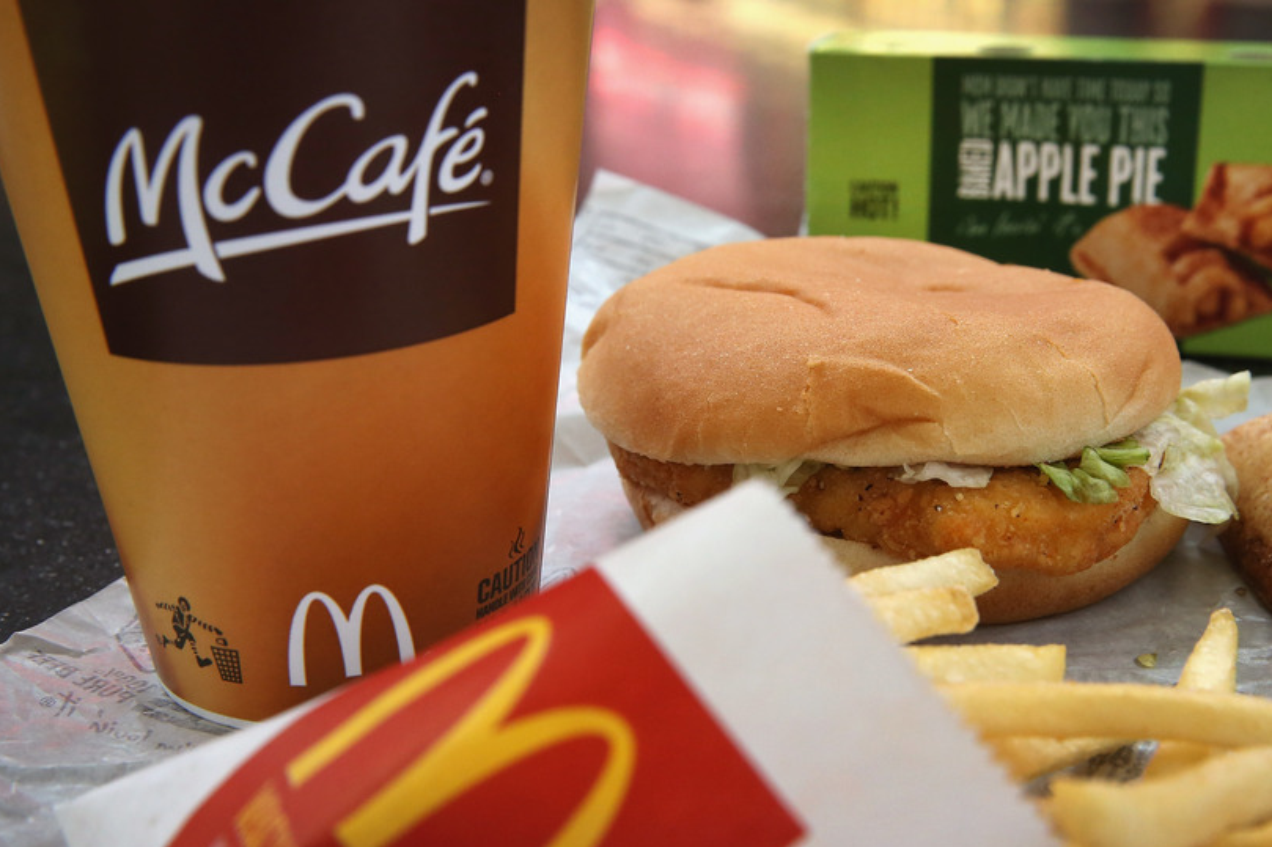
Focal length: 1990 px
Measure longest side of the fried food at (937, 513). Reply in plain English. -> Around 8.7 cm, longest side.
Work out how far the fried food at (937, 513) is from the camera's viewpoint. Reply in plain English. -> 32.7 cm.
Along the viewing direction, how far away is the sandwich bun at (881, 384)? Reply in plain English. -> Looks like 32.3 cm.
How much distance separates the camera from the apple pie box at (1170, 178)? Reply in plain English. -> Maybe 43.1 cm.
